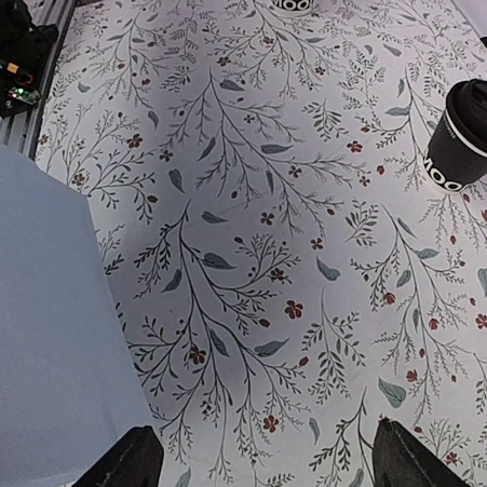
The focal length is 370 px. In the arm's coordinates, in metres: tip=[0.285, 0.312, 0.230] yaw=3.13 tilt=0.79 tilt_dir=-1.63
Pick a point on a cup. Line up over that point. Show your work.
Cup: at (479, 132)
Going straight down, the gripper lands at: (254, 403)
Gap right in the picture ≈ 0.201 m
Gap up in the picture ≈ 0.207 m
Picture right, in the arm's axes = (cos(yaw), sin(yaw)) = (cos(3.13), sin(3.13)) = (-1.000, 0.012)
Picture up, in the arm's axes = (-sin(yaw), cos(yaw)) = (-0.012, -1.000)
Move = gap right × picture right + gap up × picture up = 0.201 × (-1.000, 0.012) + 0.207 × (-0.012, -1.000) = (-0.203, -0.205) m
New position = tip + move = (0.285, 0.312) + (-0.203, -0.205) = (0.082, 0.107) m
Length of the move = √((-0.203)² + (-0.205)²) = 0.289 m
Already lined up (within 0.02 m)? 0.289 ≥ 0.02, so no
